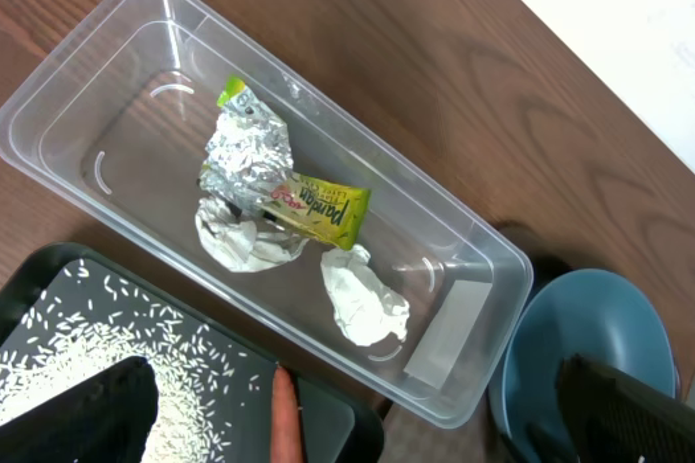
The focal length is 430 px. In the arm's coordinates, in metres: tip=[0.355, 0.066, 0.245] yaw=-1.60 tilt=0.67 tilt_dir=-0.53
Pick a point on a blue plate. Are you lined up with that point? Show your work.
Blue plate: pixel (591, 318)
Where the gripper would land, going straight down: (238, 308)
Error right in the image: about 0.349 m
Error up in the image: about -0.016 m
Image right, in the arm's axes = (cos(yaw), sin(yaw)) = (cos(-1.60), sin(-1.60)) = (-0.029, -1.000)
Image up, in the arm's axes = (-sin(yaw), cos(yaw)) = (1.000, -0.029)
Move = error right * image right + error up * image up = 0.349 * (-0.029, -1.000) + (-0.016) * (1.000, -0.029) = (-0.026, -0.349) m
Target = tip + move = (0.355, 0.066) + (-0.026, -0.349) = (0.329, -0.283) m
Length of the move = sqrt((-0.026)^2 + (-0.349)^2) = 0.350 m
Lined up (within 0.02 m)? 0.350 >= 0.02, so no
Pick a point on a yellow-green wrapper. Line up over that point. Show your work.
Yellow-green wrapper: pixel (322, 207)
Where the gripper would land, going straight down: (238, 308)
Error right in the image: about 0.057 m
Error up in the image: about 0.075 m
Image right, in the arm's axes = (cos(yaw), sin(yaw)) = (cos(-1.60), sin(-1.60)) = (-0.029, -1.000)
Image up, in the arm's axes = (-sin(yaw), cos(yaw)) = (1.000, -0.029)
Move = error right * image right + error up * image up = 0.057 * (-0.029, -1.000) + 0.075 * (1.000, -0.029) = (0.073, -0.059) m
Target = tip + move = (0.355, 0.066) + (0.073, -0.059) = (0.428, 0.007) m
Length of the move = sqrt(0.073^2 + (-0.059)^2) = 0.094 m
Lined up already (within 0.02 m)? 0.094 >= 0.02, so no
